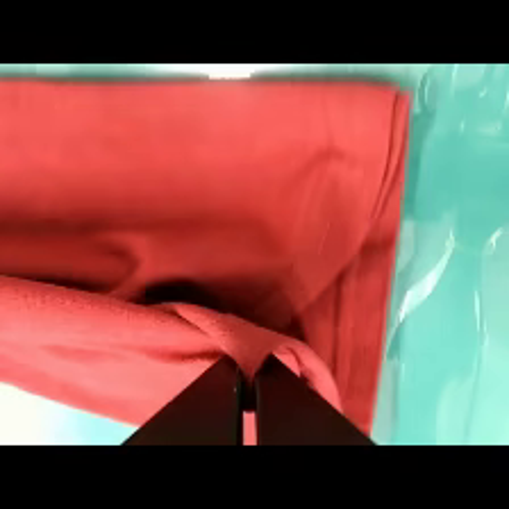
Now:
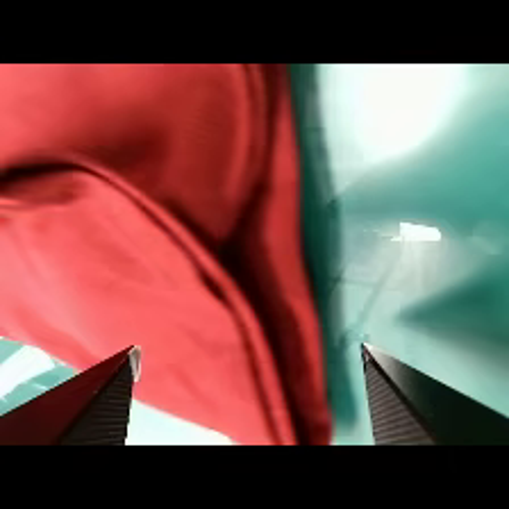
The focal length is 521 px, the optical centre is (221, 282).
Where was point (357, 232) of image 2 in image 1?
[474, 223]
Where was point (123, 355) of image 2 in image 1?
on the gripper
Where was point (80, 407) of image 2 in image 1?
on the gripper
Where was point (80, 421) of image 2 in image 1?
on the gripper
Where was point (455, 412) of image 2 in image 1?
on the gripper
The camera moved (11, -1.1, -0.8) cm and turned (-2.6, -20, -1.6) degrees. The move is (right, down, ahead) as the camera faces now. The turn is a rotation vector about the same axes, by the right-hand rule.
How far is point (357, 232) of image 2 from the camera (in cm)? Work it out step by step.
Same point in image 1: (474, 223)
Lens distortion: small
With the camera's turn undone = (474, 223) rotated by (2.6, 20, 1.6) degrees = (765, 190)
Disparity in x = 765 - 357 = 408 px
Pixels from centre = 765 - 221 = 544 px
Depth = (focal length * move right - pixels from centre * move ahead) / disparity = (521 * 11 - 544 * (-0.8)) / 408 = (5731 - (-435.2)) / 408 = 6166.2 / 408 = 15.1 cm
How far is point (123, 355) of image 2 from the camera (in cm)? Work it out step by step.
Same point in image 1: it moves with the camera, so can't triangulate
Estimated depth ~ 15.6 cm
